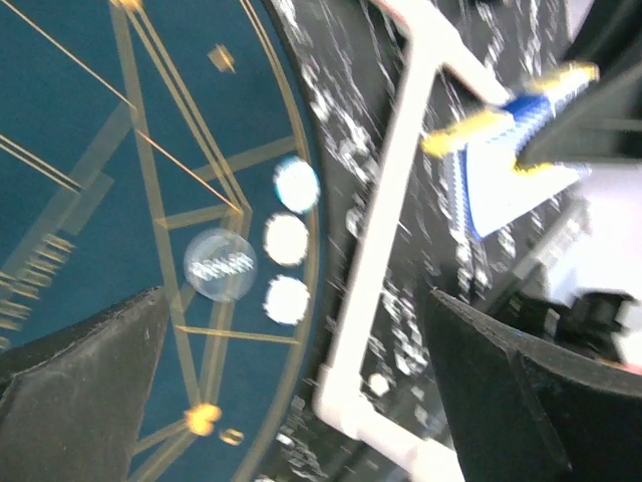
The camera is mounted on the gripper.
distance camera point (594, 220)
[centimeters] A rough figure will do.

approximately 82 cm

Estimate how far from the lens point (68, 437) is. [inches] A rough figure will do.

approximately 3 in

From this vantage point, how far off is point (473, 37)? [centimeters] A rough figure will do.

approximately 51 cm

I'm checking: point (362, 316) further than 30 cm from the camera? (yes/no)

yes

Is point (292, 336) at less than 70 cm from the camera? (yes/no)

yes

